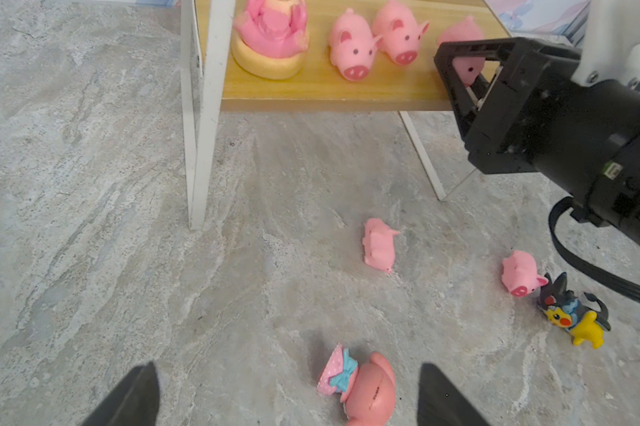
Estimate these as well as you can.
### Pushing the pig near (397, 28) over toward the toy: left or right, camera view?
left

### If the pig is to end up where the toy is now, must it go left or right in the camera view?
left

